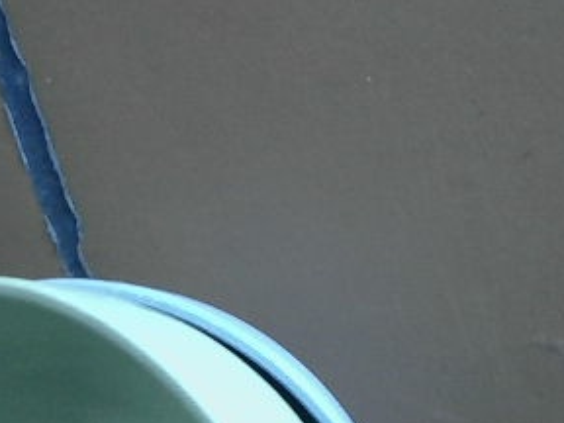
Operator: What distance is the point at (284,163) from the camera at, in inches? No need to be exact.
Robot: Estimated at 9 inches.
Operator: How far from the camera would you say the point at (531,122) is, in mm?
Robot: Around 215 millimetres.
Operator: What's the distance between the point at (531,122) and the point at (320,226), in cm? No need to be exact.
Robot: Looks like 6 centimetres.
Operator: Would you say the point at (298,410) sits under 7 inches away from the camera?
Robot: no
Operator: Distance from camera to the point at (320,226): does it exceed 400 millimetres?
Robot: no
